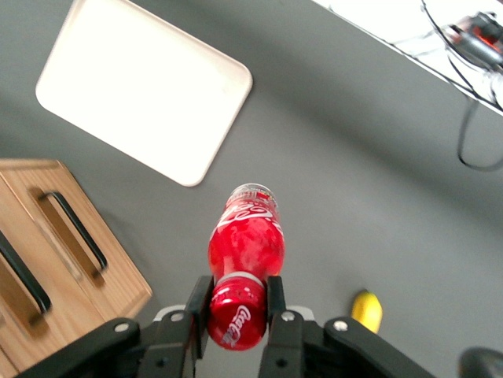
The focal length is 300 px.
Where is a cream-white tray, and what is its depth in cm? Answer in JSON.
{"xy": [142, 87], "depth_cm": 60.8}
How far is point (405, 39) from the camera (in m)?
0.59
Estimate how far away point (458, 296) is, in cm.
63.9
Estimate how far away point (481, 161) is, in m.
0.61
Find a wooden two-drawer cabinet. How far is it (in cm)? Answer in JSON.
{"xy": [47, 268], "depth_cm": 44.4}
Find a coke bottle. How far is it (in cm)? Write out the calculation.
Position in the image: (244, 245)
Opposite edges: (210, 266), (281, 267)
Apparent size = sqrt((281 - 210)^2 + (267 - 266)^2) = 71 px
True size: about 4.0 cm
Distance = focal length * true size / apparent size = 300 * 4.0 / 71 = 16.9 cm
